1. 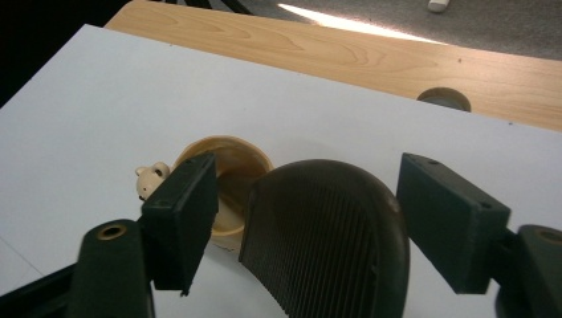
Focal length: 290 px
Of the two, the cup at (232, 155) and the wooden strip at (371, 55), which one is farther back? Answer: Probably the wooden strip.
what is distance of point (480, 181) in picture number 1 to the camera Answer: Looks like 8.9 inches.
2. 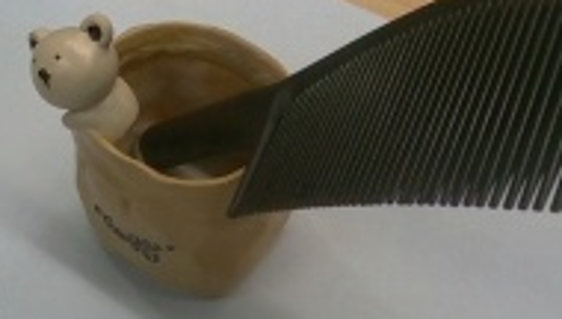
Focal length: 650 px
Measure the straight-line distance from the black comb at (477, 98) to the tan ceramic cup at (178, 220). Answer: Best guess: 4.6 inches.
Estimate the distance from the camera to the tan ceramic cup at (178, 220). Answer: Looks like 8.0 inches.
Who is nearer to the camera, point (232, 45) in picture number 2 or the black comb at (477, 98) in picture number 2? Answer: Looks like the black comb at (477, 98) in picture number 2.
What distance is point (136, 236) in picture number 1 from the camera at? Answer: Approximately 2.5 inches.
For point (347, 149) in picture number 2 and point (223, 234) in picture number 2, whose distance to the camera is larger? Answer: Point (223, 234) in picture number 2 is further.
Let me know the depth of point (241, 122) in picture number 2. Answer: That's 7.7 inches.
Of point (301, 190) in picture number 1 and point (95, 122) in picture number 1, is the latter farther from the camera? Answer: yes
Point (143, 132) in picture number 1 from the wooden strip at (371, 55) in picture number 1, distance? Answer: Around 11.0 inches.
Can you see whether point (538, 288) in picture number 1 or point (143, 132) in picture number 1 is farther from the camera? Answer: Looks like point (143, 132) in picture number 1.
